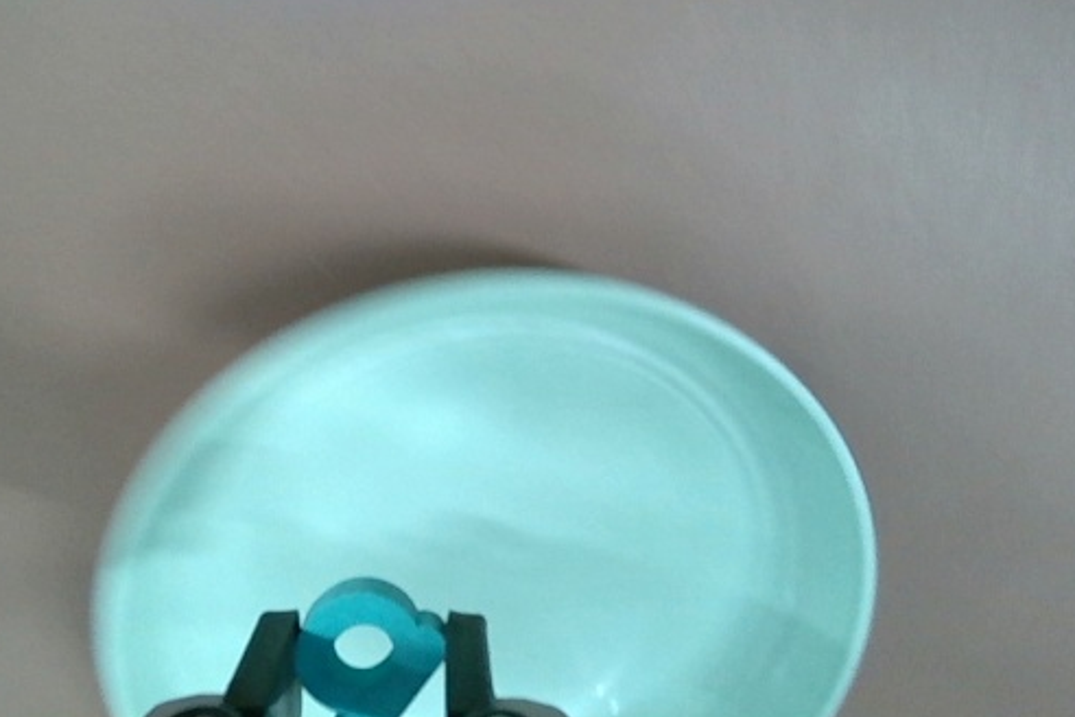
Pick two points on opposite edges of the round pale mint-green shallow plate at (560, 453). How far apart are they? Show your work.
Physical size ≈ 18.3 cm
Opposite edges: (131, 483), (873, 551)
Size in pixels = √((873 - 131)² + (551 - 483)²) = 745 px
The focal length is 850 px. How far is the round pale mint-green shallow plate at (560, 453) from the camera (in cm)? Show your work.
Depth = focal length · physical size / size in pixels = 850 · 18.3 / 745 = 20.9 cm
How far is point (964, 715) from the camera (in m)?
0.274
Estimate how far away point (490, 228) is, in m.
0.204
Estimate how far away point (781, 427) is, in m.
0.209
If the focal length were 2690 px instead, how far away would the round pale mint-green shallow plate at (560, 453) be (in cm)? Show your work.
Depth = focal length · physical size / size in pixels = 2690 · 18.3 / 745 = 66.1 cm
